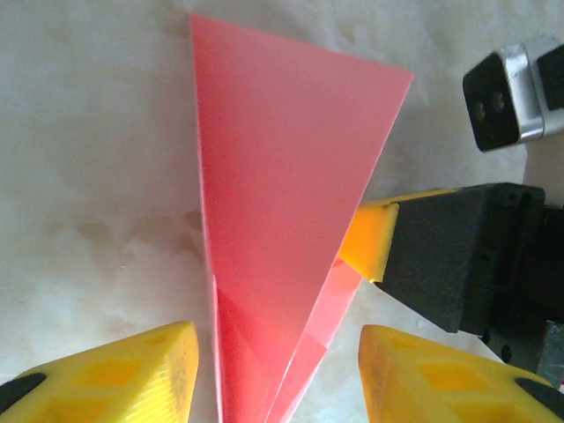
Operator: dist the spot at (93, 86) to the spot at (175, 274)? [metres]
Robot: The distance is about 0.071 m.
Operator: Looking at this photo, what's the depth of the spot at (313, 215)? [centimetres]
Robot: Around 10.5 cm.
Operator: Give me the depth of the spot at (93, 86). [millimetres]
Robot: 111 mm, roughly.
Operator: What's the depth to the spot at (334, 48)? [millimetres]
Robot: Roughly 165 mm.
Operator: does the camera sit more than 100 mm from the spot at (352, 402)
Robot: yep
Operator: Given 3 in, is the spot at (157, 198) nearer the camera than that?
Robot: nope
